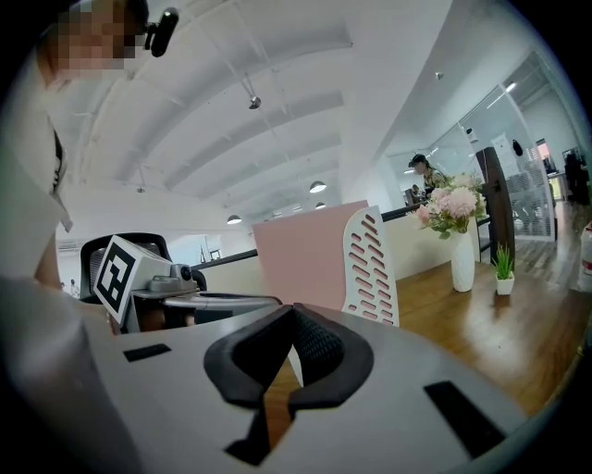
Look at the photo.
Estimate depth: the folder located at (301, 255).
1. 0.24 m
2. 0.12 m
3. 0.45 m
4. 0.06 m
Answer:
1. 0.24 m
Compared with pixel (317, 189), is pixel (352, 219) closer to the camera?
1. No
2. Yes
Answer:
2. Yes
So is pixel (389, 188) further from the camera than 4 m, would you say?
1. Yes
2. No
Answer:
2. No
